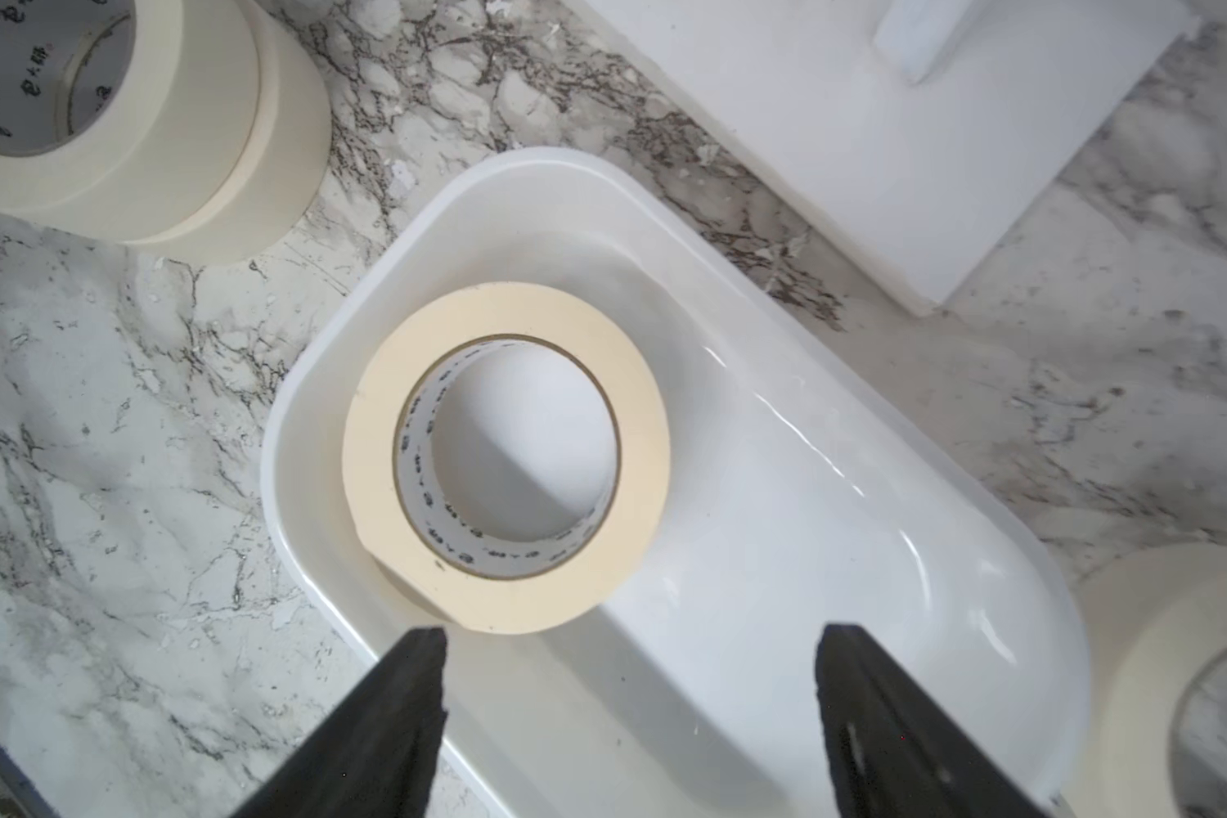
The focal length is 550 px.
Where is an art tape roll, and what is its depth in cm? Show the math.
Pixel: (514, 585)
Edge pixels: (382, 344), (637, 563)
Apparent span = √((637 - 382)² + (563 - 344)²) = 336 px
True span ≈ 10.8 cm
Depth = focal length · true span / apparent span = 550 · 10.8 / 336 = 17.7 cm
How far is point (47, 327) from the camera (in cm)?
26.4
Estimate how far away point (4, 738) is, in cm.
24.4
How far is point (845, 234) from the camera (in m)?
0.219
